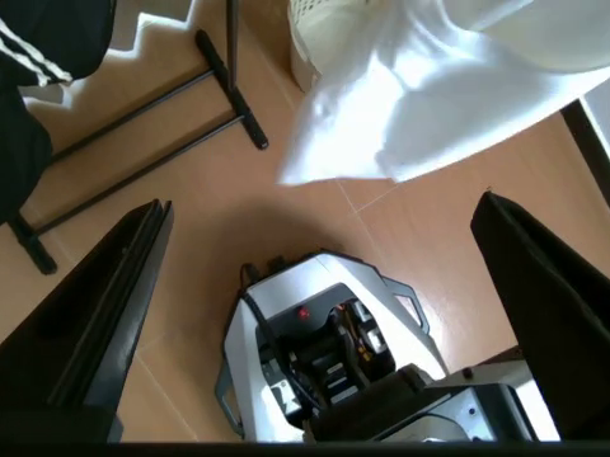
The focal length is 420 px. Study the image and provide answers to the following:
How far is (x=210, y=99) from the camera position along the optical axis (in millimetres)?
1205

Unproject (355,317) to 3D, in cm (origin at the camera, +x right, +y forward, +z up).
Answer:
(13.4, 108.9, -23.5)

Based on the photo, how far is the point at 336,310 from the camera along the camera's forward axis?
1.076 meters

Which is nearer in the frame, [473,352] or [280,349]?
[280,349]

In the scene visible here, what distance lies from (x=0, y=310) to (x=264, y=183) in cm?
84.6

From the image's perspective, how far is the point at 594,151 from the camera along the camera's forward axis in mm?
1359

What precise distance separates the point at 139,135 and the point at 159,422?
872 millimetres

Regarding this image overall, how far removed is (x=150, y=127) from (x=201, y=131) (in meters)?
0.144

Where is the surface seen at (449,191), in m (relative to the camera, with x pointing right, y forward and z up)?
(0.472, 1.359, 0.122)

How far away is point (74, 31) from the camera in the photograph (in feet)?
1.728

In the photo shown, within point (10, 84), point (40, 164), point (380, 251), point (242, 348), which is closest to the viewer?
point (10, 84)

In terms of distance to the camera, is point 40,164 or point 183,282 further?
point 183,282

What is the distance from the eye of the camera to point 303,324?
1.069 meters

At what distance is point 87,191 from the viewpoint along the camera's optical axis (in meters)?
1.158

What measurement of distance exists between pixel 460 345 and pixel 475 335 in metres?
0.063

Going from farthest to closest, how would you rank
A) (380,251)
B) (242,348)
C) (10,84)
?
(380,251) > (242,348) > (10,84)

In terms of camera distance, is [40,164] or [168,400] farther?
[168,400]

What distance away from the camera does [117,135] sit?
3.816ft

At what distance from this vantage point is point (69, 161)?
114.1 centimetres

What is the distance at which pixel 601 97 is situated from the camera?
4.140 feet

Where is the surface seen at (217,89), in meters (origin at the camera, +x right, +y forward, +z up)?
(-0.251, 1.205, 0.406)

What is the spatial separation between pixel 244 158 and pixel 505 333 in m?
1.041

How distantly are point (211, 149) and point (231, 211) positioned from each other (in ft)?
0.638
